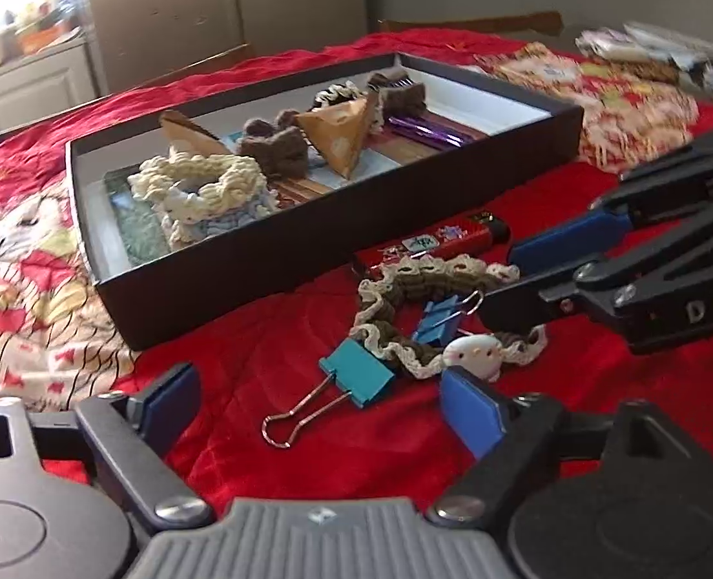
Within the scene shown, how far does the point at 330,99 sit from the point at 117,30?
114.5 centimetres

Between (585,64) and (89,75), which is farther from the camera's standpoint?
(89,75)

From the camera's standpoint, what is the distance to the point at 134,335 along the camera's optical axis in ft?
0.615

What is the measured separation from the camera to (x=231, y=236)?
19.1 cm

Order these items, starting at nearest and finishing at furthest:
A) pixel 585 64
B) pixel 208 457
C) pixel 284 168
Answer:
pixel 208 457
pixel 284 168
pixel 585 64

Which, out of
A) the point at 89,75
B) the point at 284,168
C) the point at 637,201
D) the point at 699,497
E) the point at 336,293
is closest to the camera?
the point at 699,497

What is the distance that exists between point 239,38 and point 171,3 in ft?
0.801

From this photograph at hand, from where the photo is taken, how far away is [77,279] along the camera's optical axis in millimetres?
238

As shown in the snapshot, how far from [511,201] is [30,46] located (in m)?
1.821

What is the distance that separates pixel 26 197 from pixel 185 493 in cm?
37.8

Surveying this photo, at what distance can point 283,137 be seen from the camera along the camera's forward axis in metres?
0.284

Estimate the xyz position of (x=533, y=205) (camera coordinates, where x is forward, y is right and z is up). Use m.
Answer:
(0.267, 0.105, 0.048)

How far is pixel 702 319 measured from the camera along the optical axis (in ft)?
0.349

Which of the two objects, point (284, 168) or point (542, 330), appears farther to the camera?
point (284, 168)

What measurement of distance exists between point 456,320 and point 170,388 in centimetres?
11.6

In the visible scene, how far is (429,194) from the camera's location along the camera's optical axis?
244 millimetres

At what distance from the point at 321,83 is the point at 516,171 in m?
0.215

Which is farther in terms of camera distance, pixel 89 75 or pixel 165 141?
pixel 89 75

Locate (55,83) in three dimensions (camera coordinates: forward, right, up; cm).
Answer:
(129.6, -102.2, 69.2)

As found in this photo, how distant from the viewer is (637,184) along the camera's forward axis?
180mm

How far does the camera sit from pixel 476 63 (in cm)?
51.9

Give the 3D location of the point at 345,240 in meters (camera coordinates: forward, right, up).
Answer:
(0.227, -0.005, 0.023)

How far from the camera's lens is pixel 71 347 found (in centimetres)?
19.6
